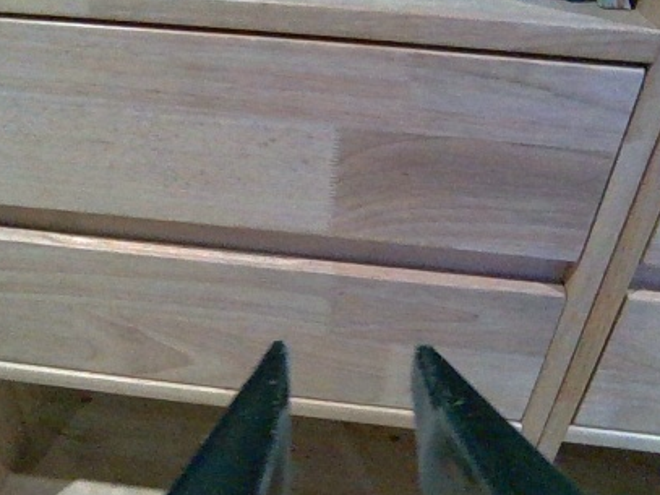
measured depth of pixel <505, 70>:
359mm
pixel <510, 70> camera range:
359mm
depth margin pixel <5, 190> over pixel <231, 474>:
358mm
